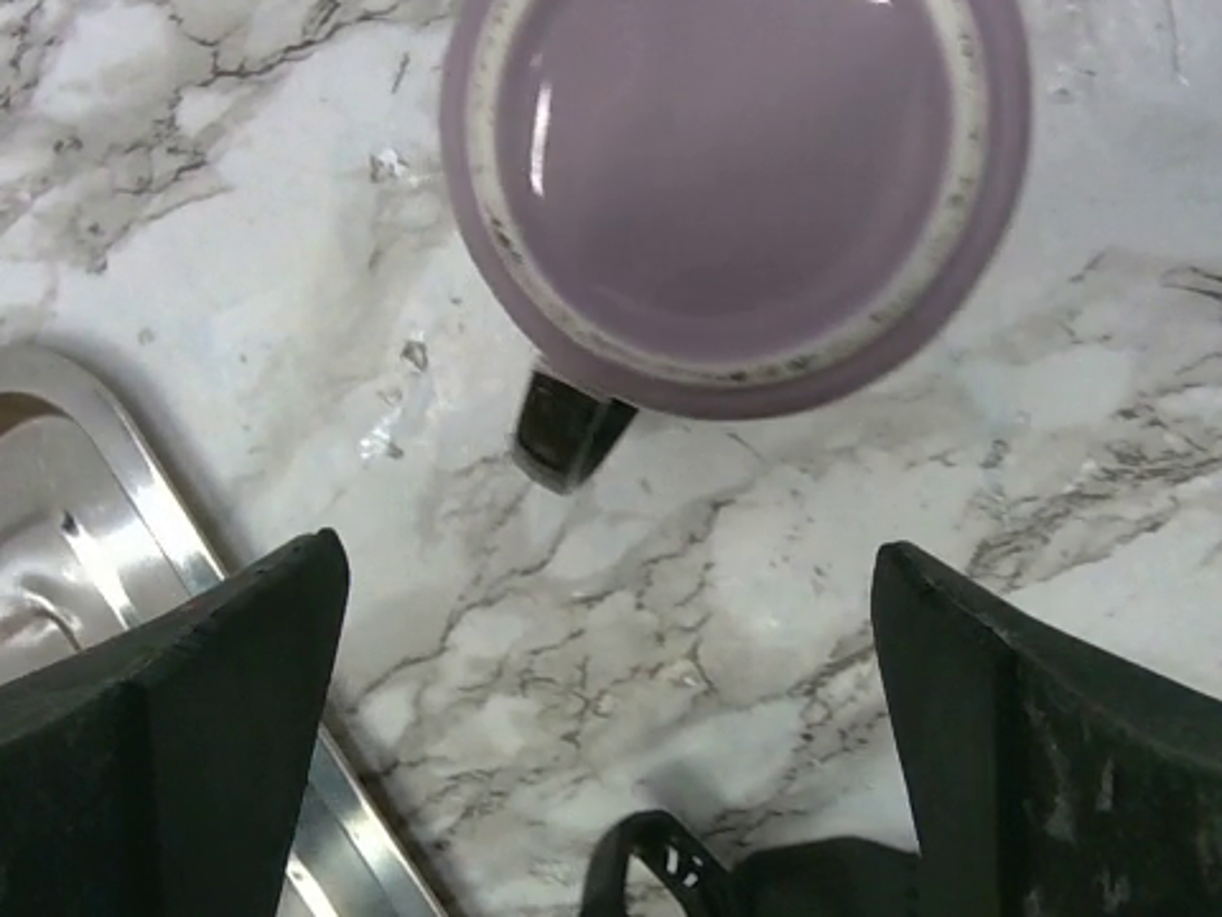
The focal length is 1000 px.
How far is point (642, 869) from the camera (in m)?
0.267
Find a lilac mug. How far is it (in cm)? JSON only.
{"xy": [739, 70], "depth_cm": 13.1}
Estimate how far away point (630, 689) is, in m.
0.254
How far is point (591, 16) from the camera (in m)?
0.134
